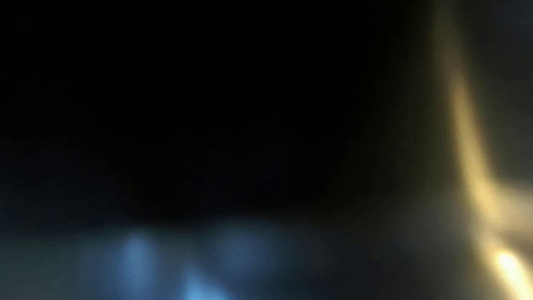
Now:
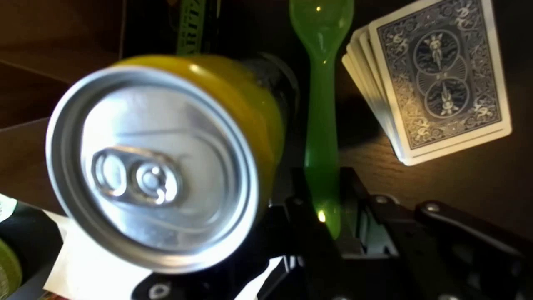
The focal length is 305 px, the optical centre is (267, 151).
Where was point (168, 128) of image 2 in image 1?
moved
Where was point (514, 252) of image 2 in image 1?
on the gripper
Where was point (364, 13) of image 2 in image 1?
out of view
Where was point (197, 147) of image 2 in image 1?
moved
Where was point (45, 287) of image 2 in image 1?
out of view
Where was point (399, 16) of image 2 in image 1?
out of view
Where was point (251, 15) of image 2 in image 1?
out of view
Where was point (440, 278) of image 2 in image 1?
on the gripper
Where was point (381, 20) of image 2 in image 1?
out of view
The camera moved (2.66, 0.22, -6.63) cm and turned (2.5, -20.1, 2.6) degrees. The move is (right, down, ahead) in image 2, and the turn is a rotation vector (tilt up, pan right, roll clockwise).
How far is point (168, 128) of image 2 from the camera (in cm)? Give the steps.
Match in image 1: it moved, so can't triangulate
Depth ≈ 7.4 cm
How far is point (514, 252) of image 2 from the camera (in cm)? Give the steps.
Match in image 1: it moves with the camera, so can't triangulate
Depth ≈ 9.4 cm
